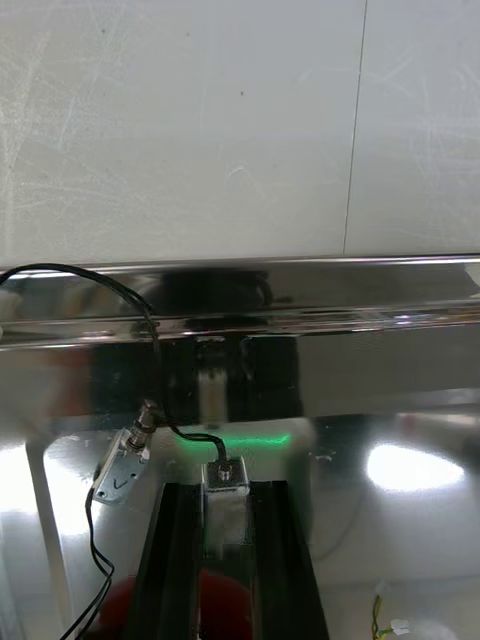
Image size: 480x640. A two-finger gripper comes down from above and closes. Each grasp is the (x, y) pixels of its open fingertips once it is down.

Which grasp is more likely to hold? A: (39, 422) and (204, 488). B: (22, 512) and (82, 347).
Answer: A

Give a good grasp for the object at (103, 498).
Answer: [[78, 432], [170, 478]]

